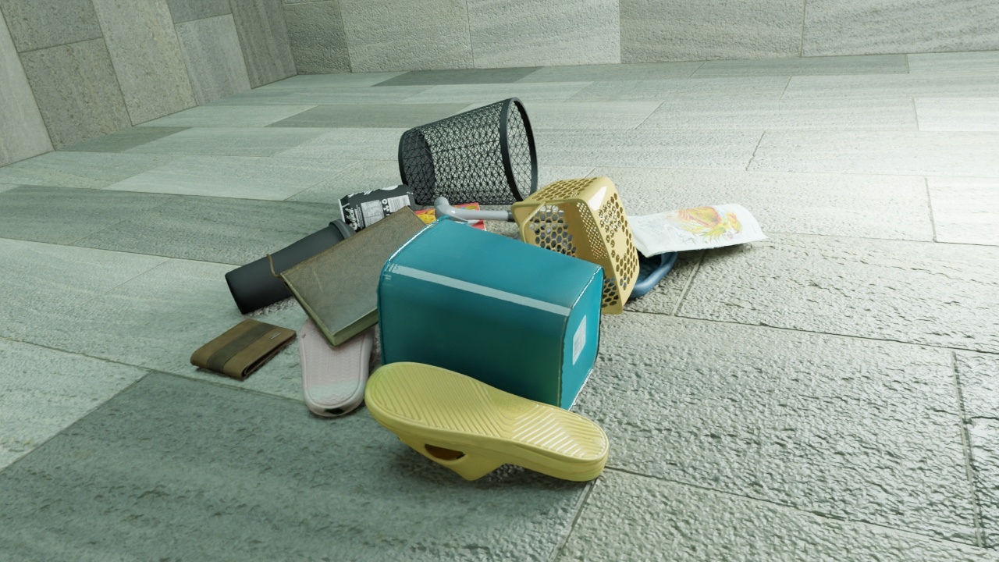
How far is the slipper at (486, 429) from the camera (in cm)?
75.4
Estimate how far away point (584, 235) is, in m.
0.919
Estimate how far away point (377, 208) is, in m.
1.401
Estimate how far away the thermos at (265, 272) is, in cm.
119.2
